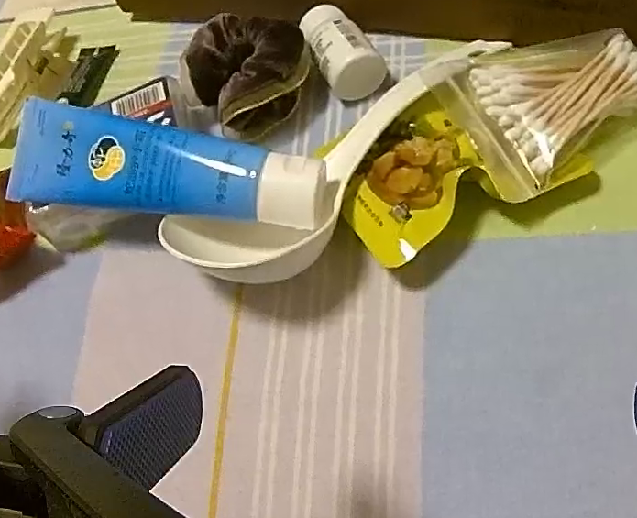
pixel (367, 394) depth value - 25 cm
depth of pixel (401, 307) - 26 cm
spatial distance pixel (47, 224) to pixel (113, 156) - 5 cm
